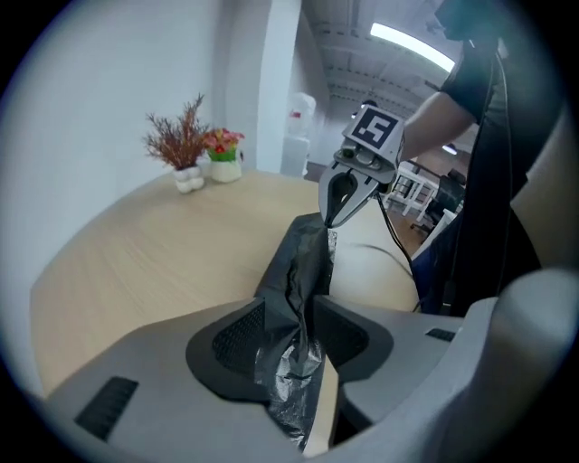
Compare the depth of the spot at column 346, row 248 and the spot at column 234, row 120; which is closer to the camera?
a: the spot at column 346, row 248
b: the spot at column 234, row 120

a

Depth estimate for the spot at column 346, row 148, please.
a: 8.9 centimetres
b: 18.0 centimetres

b

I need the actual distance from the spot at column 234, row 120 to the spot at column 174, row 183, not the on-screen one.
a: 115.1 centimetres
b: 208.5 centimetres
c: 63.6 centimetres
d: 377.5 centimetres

c

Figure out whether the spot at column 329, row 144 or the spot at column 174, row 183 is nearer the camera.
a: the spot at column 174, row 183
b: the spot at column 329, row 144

a

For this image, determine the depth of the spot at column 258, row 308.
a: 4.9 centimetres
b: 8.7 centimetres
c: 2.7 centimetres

b

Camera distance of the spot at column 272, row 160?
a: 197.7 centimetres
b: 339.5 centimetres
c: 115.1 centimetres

c

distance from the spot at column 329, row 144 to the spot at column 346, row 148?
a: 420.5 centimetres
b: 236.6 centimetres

a

